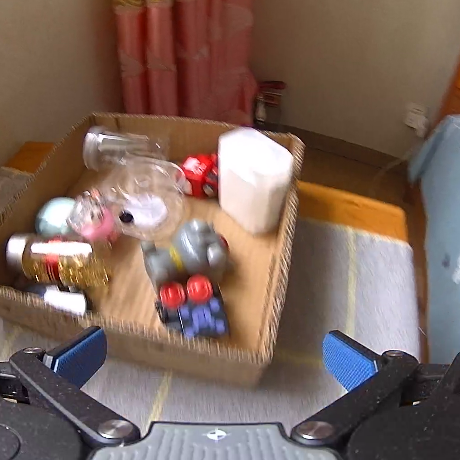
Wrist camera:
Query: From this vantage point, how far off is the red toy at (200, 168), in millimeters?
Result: roughly 345 mm
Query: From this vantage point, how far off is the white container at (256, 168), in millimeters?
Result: roughly 284 mm
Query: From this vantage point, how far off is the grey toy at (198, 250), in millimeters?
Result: roughly 264 mm
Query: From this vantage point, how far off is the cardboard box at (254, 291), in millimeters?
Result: roughly 292 mm
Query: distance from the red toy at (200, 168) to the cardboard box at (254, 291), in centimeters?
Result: roughly 14.1 cm
